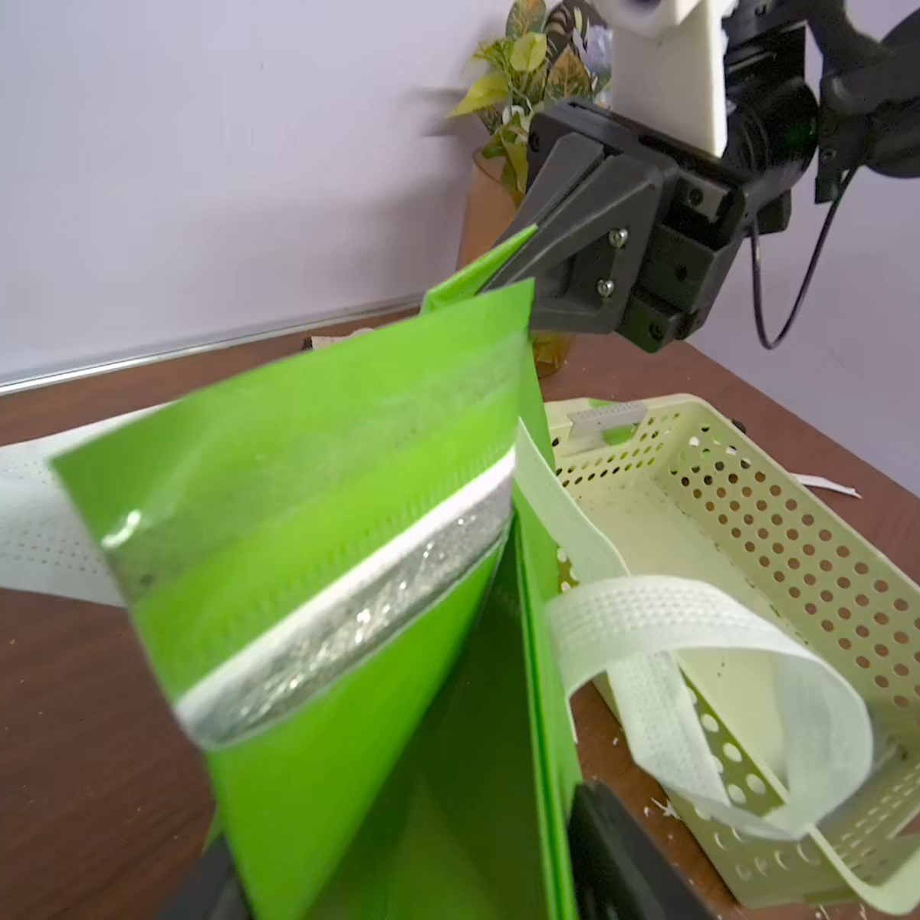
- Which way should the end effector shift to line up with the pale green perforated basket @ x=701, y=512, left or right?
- right
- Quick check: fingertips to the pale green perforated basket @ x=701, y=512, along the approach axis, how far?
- 0.335 m
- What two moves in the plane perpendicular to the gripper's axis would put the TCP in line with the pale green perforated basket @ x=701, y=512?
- right 0.244 m, then down 0.129 m
